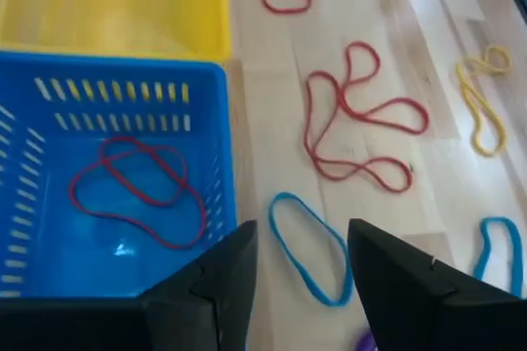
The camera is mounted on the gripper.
How much should the claw move across and up or down to aim at the blue basket at (49, 103)? Tell me briefly. That's 13.4 cm left and 3.6 cm up.
How much should the claw move across and up or down to aim at the yellow basket at (177, 29)? Tell me briefly. That's 8.7 cm left and 8.0 cm up.
how much further forward from fingertips to the yellow basket at (177, 29)
Tell me briefly. 16.6 cm or so.
What's the approach distance from the fingertips to the blue basket at (49, 103)? Tell me briefly. 7.6 cm more.
